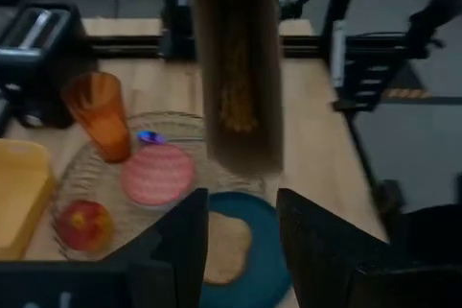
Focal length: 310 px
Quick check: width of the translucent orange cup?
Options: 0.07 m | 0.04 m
0.07 m
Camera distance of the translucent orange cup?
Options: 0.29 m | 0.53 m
0.53 m
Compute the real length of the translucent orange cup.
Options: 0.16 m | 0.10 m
0.16 m
